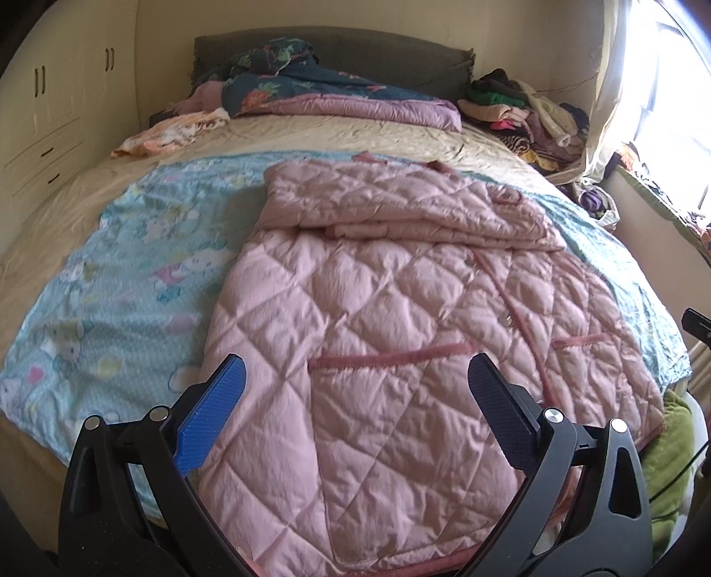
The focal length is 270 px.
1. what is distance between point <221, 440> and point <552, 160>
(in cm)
approximately 217.7 cm
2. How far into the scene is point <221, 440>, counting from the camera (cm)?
approximately 14.7 cm
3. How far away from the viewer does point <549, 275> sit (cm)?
approximately 32.4 cm
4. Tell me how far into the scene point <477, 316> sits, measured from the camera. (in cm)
approximately 24.5 cm
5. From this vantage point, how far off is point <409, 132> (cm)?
approximately 98.9 cm
